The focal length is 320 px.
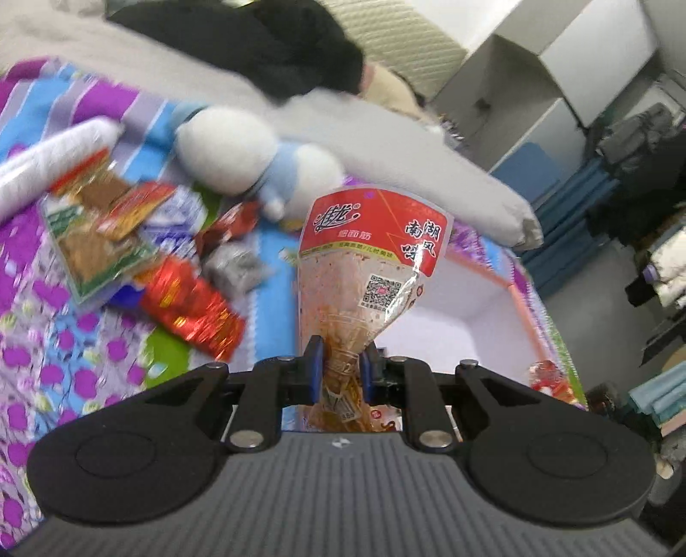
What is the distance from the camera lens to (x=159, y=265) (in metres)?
0.263

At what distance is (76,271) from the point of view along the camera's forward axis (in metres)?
0.224

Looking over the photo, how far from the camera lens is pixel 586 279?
185.8 centimetres

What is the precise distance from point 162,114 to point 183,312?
1.010 feet

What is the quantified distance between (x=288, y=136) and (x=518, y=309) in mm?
475

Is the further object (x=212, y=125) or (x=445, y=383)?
(x=212, y=125)

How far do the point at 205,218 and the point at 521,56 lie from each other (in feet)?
6.742

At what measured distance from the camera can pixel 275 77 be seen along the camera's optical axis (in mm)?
570

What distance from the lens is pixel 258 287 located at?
0.346 meters

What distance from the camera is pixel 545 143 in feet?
5.420

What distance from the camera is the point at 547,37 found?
1.105 meters

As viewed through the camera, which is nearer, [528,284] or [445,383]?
[445,383]

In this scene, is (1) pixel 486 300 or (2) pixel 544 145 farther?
(2) pixel 544 145

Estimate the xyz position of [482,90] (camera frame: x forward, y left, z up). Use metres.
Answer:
(1.786, -0.951, 1.217)

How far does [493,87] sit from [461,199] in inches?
64.98

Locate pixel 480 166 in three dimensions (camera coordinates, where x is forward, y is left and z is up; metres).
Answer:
(1.894, -0.909, 0.674)

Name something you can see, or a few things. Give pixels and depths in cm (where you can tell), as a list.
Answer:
- white wrapped roll (52, 159)
- clear spicy-strip packet (373, 257)
- box (467, 279): 45.5 cm

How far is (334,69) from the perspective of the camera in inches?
28.33
